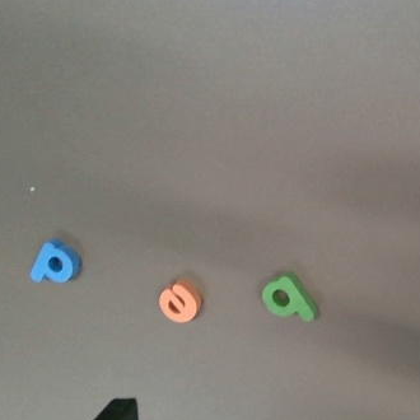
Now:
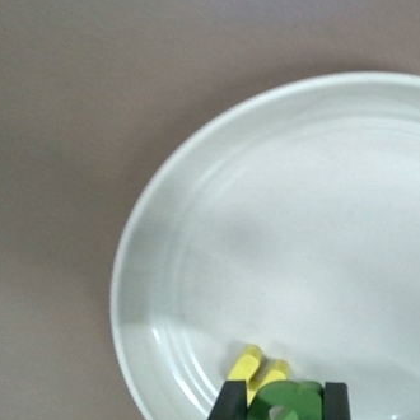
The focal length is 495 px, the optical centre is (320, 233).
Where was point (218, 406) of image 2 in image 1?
on the gripper
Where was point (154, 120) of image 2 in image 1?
out of view
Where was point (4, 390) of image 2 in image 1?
out of view
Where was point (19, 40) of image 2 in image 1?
out of view
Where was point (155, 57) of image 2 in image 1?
out of view
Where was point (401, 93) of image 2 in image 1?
out of view
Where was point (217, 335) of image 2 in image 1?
out of view
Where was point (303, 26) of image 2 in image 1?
out of view
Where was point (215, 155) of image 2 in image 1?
out of view
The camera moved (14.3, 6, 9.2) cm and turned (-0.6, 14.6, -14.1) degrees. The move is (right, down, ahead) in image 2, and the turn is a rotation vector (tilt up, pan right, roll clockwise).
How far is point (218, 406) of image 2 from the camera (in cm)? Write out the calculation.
Match in image 1: it moves with the camera, so can't triangulate
Depth by eye: about 14.1 cm
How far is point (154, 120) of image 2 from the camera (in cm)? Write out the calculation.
Match in image 1: out of view, so can't triangulate
Depth by eye: about 19.4 cm
